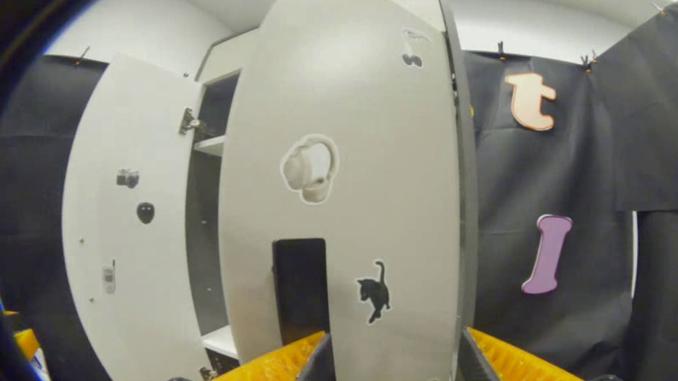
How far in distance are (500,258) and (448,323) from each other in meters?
0.596

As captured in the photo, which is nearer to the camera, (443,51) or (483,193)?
(443,51)

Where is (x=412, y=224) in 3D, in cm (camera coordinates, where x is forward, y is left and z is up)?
(26.7, -7.4, -3.8)

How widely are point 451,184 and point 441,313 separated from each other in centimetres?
17.4

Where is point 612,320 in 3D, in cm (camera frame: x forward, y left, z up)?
(49.5, -97.9, -50.1)

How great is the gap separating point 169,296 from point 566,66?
1.524 m

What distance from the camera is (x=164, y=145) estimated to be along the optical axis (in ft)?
1.452

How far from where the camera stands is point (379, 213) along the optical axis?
24.9 centimetres

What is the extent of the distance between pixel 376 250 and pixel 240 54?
0.536 meters

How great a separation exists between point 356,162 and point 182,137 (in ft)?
1.418

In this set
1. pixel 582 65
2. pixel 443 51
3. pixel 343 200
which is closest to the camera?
pixel 343 200

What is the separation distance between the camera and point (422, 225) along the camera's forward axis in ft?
0.892

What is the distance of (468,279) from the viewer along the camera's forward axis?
0.283m

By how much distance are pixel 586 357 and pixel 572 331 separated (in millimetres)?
179

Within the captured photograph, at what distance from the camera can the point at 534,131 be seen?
75.6 centimetres

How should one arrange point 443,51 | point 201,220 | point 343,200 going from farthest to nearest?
point 201,220
point 443,51
point 343,200

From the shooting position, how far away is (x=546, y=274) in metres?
0.669

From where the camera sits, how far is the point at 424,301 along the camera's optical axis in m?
0.263

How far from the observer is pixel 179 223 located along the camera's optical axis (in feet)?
1.584

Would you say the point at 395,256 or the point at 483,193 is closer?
the point at 395,256

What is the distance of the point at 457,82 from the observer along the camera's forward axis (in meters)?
0.322

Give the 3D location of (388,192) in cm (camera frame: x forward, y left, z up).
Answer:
(25.6, -4.6, -0.2)

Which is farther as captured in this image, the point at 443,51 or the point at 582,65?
the point at 582,65
